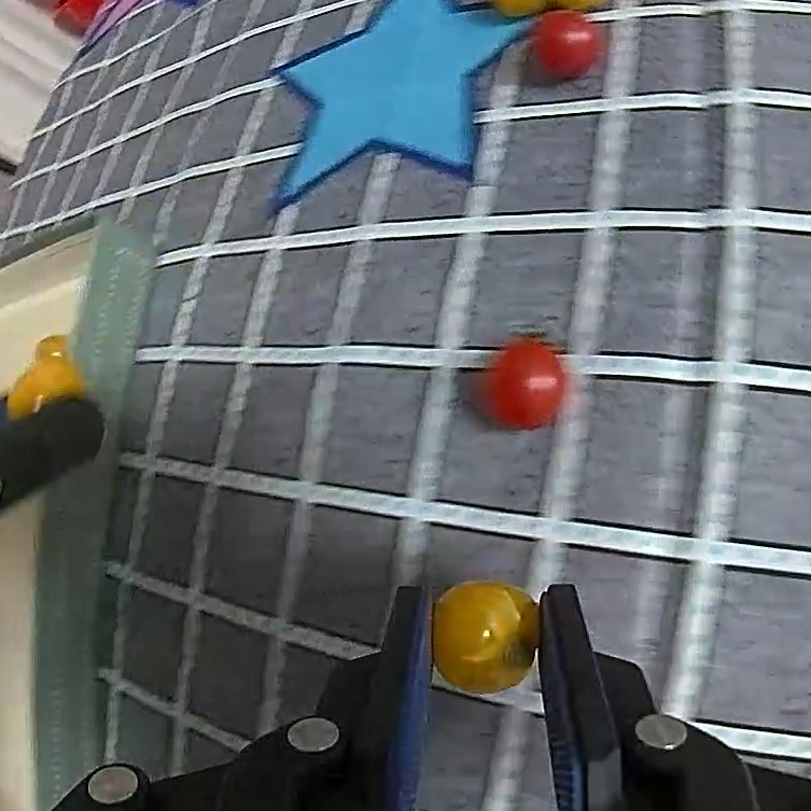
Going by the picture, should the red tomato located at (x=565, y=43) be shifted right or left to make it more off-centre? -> Right
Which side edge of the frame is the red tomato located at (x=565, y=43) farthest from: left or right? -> Left
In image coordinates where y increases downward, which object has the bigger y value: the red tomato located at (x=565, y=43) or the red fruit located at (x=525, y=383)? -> The red fruit
